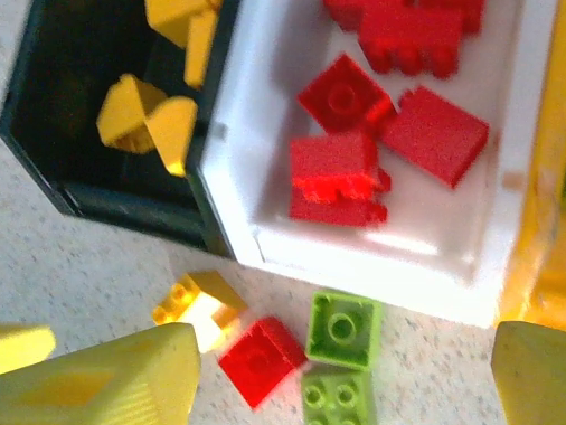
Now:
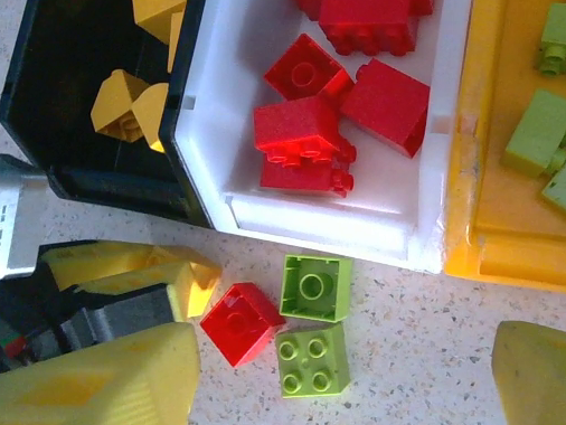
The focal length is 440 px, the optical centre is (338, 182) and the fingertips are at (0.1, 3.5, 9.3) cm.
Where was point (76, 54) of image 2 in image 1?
[83, 58]
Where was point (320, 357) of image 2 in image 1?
[349, 405]
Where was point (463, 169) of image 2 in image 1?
[538, 232]
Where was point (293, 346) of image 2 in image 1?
[320, 391]
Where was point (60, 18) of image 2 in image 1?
[66, 18]
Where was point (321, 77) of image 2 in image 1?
[362, 104]
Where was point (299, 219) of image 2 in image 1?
[330, 256]
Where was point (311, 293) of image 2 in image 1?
[341, 335]
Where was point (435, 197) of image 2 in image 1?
[497, 255]
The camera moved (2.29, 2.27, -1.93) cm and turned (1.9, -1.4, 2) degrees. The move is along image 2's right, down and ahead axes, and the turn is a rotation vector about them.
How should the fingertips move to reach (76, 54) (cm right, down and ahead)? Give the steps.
In image 1: (83, 58)
Lens distortion: small
With the camera's turn undone = (83, 58) rotated by (-1.9, 1.4, -2) degrees = (95, 84)
Shift in y = 84 - 54 = 30 px
Pixels from centre = 84 - 182 = -98 px
Depth = (focal length * move down - pixels from centre * move ahead) / shift = (440 * 2.27 - (-98) * (-1.93)) / 30 = (998.8 - 189.14) / 30 = 809.66 / 30 = 27.0 cm
Right of the camera: about -16.3 cm
Down from the camera: about -8.0 cm
From the fingertips = (right, down, depth) - fingertips = (-16.3, -8.0, 27.0) - (0.1, 3.5, 9.3) = (-16.4, -11.5, 17.7) cm
If I closed now, would that point be between the fingertips? no
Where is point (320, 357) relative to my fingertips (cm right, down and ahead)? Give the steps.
In image 1: (349, 405)
Lens distortion: small
With the camera's turn undone = (349, 405) rotated by (-1.9, 1.4, -2) degrees = (368, 423)
Shift in y = 423 - 357 = 66 px
Pixels from centre = 423 - 182 = 241 px
Depth = (focal length * move down - pixels from centre * move ahead) / shift = (440 * 2.27 - 241 * (-1.93)) / 66 = (998.8 - (-465.13)) / 66 = 1463.93 / 66 = 22.2 cm
Right of the camera = (x - centre x) * depth / focal length = (320 - 338) * 22.2 / 440 = -0.9 cm
Down from the camera = (y - centre y) * depth / focal length = (357 - 182) * 22.2 / 440 = 8.8 cm
From the fingertips = (right, down, depth) - fingertips = (-0.9, 8.8, 22.2) - (0.1, 3.5, 9.3) = (-1.0, 5.3, 12.9) cm
If I closed now, would that point be between the fingertips? no
